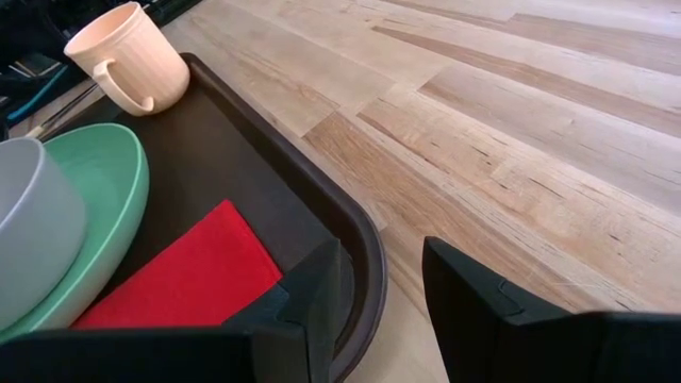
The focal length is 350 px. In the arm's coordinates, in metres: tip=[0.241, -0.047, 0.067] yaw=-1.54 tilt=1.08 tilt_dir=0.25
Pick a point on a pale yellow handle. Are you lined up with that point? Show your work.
Pale yellow handle: pixel (138, 110)
Where the gripper would land if it went straight down: (430, 325)
Offset right in the image ≈ -0.253 m
Offset up in the image ≈ 0.229 m
Image right, in the arm's axes = (cos(yaw), sin(yaw)) = (cos(-1.54), sin(-1.54)) = (0.031, -1.000)
Image up, in the arm's axes = (-sin(yaw), cos(yaw)) = (1.000, 0.031)
Move = offset right × image right + offset up × image up = -0.253 × (0.031, -1.000) + 0.229 × (1.000, 0.031) = (0.221, 0.260) m
New position = tip + move = (0.241, -0.047) + (0.221, 0.260) = (0.462, 0.213) m
Distance to move = √(0.221² + 0.260²) = 0.341 m
Lined up (within 0.02 m)? 0.341 ≥ 0.02, so no
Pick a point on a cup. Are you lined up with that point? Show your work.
Cup: pixel (119, 48)
Where the gripper would land if it went straight down: (430, 325)
Offset right in the image ≈ -0.236 m
Offset up in the image ≈ 0.254 m
Image right, in the arm's axes = (cos(yaw), sin(yaw)) = (cos(-1.54), sin(-1.54)) = (0.031, -1.000)
Image up, in the arm's axes = (-sin(yaw), cos(yaw)) = (1.000, 0.031)
Move = offset right × image right + offset up × image up = -0.236 × (0.031, -1.000) + 0.254 × (1.000, 0.031) = (0.247, 0.244) m
New position = tip + move = (0.241, -0.047) + (0.247, 0.244) = (0.488, 0.197) m
Distance to move = √(0.247² + 0.244²) = 0.347 m
Lined up (within 0.02 m)? 0.347 ≥ 0.02, so no
